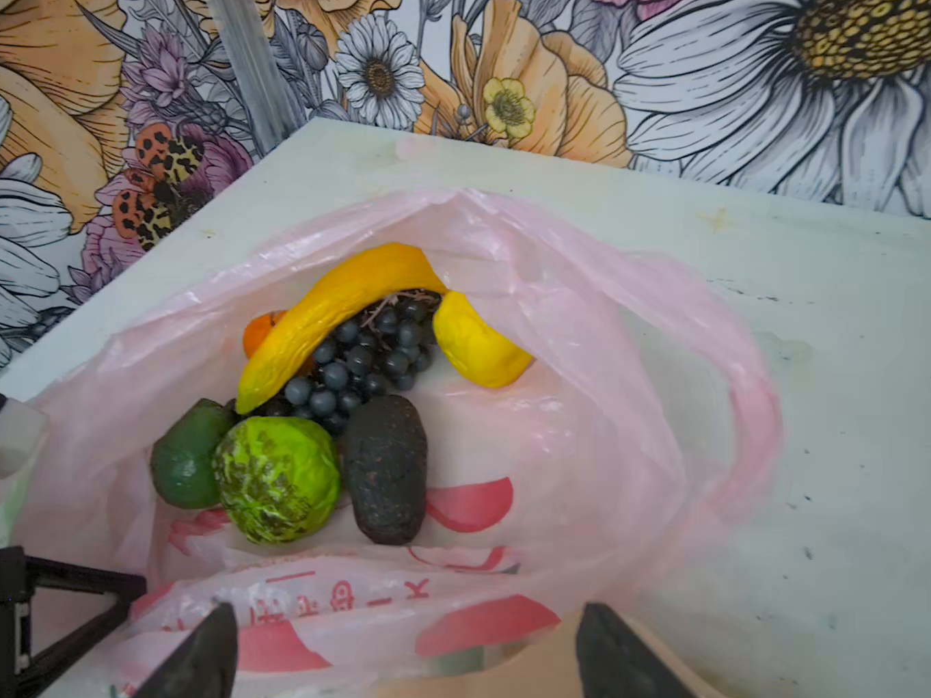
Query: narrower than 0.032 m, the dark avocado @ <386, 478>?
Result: No.
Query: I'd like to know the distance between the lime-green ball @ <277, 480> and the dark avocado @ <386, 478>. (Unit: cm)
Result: About 6.0 cm.
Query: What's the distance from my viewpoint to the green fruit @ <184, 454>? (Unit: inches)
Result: About 11.3 in.
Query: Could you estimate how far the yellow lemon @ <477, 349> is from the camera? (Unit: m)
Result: About 0.304 m.
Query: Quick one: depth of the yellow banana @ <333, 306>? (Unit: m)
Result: About 0.304 m.
